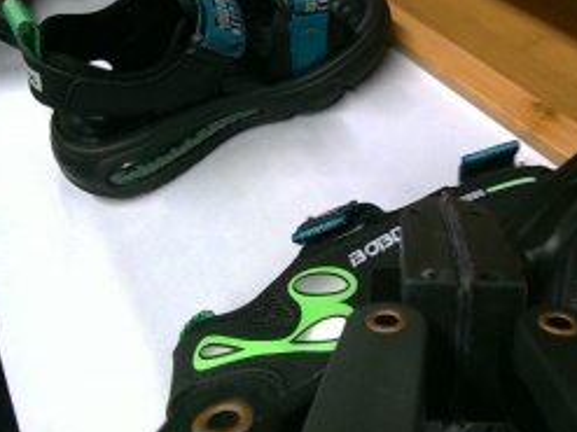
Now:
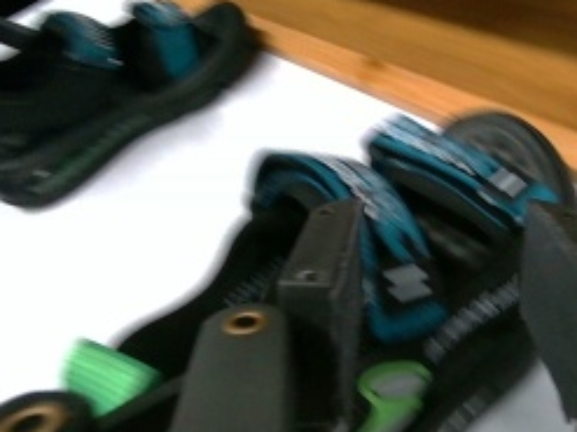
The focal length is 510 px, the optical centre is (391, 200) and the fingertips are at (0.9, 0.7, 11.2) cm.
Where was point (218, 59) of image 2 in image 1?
[348, 55]
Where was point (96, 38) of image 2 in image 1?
[225, 18]
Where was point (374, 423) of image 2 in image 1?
out of view
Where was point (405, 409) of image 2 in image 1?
out of view
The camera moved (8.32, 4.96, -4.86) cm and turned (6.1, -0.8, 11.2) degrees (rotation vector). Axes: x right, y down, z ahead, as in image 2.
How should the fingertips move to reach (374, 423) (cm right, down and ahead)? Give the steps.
Same point in image 1: out of view, so can't triangulate
Estimated depth ≈ 14.3 cm
Right of the camera = (x − centre x) × depth ÷ focal length = (374 − 391) × 14.3 ÷ 510 = -0.5 cm
Down from the camera = (y − centre y) × depth ÷ focal length = (423 − 200) × 14.3 ÷ 510 = 6.3 cm
Offset = (right, down, depth) − fingertips = (-0.5, 6.3, 14.3) − (0.9, 0.7, 11.2) = (-1.4, 5.6, 3.1) cm
Between the fingers? no
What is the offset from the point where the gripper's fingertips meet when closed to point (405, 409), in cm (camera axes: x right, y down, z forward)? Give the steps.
Same point in image 1: out of view, so can't triangulate
Estimated depth ≈ 14.7 cm
Right of the camera = (x − centre x) × depth ÷ focal length = (405 − 391) × 14.7 ÷ 510 = 0.4 cm
Down from the camera = (y − centre y) × depth ÷ focal length = (409 − 200) × 14.7 ÷ 510 = 6.0 cm
Offset = (right, down, depth) − fingertips = (0.4, 6.0, 14.7) − (0.9, 0.7, 11.2) = (-0.5, 5.3, 3.5) cm
Between the fingers? no
